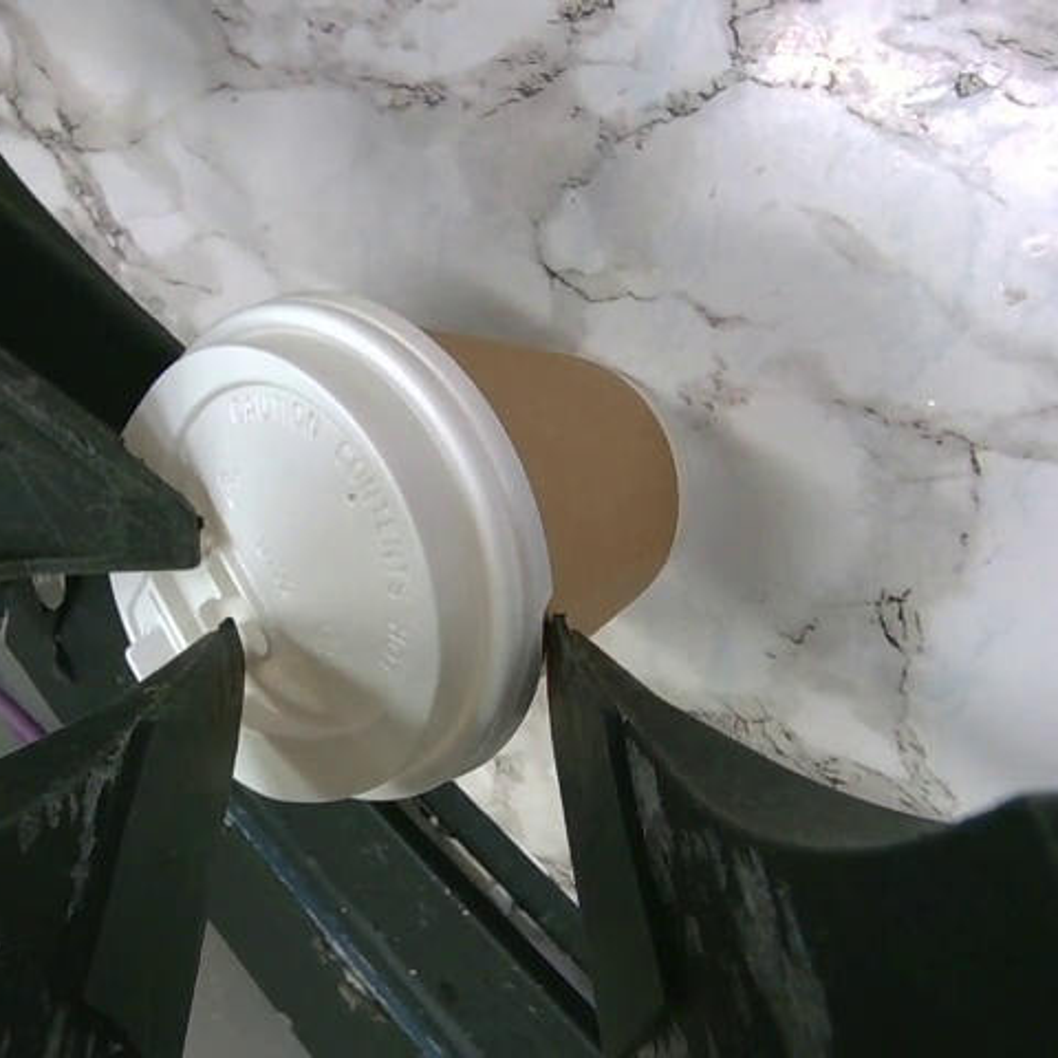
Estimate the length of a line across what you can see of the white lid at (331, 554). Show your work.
True span ≈ 8.1 cm
Edges: (331, 296), (331, 799)
Span in the image = 799 − 296 = 503 px
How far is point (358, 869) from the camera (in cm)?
30.9
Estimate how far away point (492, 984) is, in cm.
27.7
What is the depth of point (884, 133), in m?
0.165
